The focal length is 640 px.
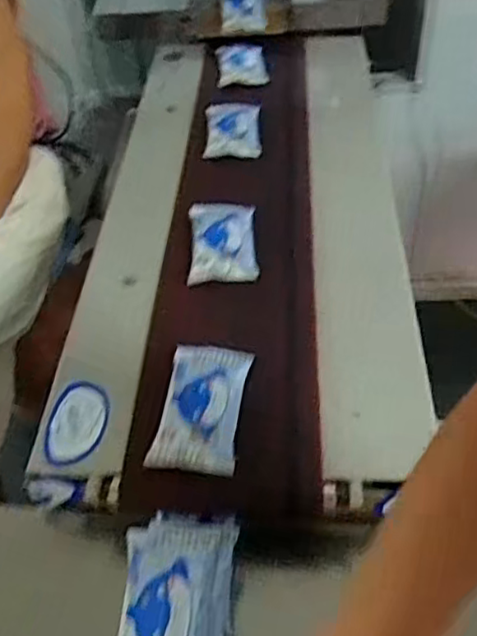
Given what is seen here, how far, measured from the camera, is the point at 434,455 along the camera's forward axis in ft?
1.271

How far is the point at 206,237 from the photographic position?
867mm

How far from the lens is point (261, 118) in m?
1.104

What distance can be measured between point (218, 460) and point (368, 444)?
0.159m

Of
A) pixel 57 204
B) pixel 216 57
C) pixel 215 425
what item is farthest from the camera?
pixel 216 57

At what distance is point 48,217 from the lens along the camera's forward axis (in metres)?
1.099

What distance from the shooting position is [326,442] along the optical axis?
2.187 feet

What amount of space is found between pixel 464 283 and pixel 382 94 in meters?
0.735

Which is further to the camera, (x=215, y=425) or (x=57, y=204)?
(x=57, y=204)

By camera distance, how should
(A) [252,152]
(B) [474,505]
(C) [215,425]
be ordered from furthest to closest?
(A) [252,152] → (C) [215,425] → (B) [474,505]

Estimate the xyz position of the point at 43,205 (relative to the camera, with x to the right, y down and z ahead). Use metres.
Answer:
(-0.335, -0.194, 1.095)

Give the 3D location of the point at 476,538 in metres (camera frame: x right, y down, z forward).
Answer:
(0.139, 0.129, 0.387)

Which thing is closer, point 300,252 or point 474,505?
point 474,505

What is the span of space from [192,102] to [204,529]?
75.9 centimetres

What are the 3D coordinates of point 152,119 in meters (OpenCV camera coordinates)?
(-0.153, -0.354, 1.123)

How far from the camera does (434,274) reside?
1.950 meters

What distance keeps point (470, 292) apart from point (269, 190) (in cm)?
110.6

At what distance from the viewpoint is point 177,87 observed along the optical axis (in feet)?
3.620

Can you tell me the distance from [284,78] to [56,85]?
46.4 centimetres

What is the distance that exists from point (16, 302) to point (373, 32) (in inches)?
36.73

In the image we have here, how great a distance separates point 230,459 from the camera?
63.9 centimetres

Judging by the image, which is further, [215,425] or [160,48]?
[160,48]
